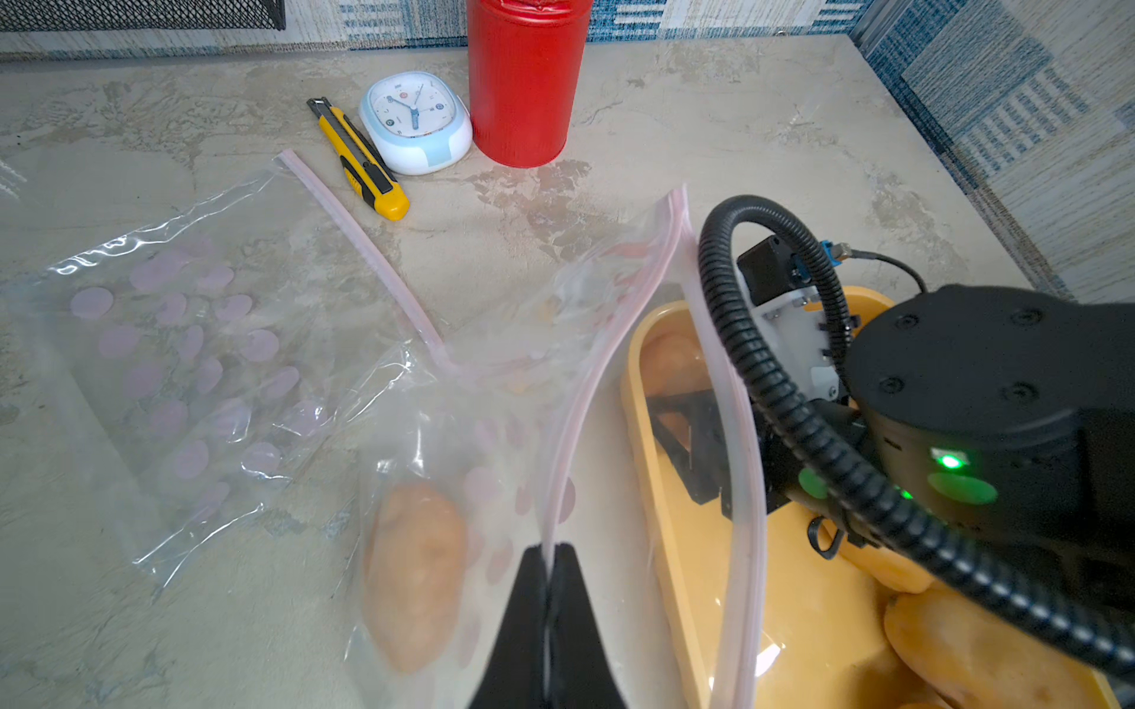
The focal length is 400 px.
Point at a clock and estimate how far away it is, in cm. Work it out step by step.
Position in the image: (415, 116)
Opposite edges: (391, 76), (443, 167)
Span in pixels = √((443 − 391)² + (167 − 76)²) = 105 px
Real span ≈ 10.7 cm
Distance = focal length × real span / span in pixels = 400 × 10.7 / 105 = 40.8 cm
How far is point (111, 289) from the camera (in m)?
0.32
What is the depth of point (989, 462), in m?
0.11
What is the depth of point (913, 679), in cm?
28.3
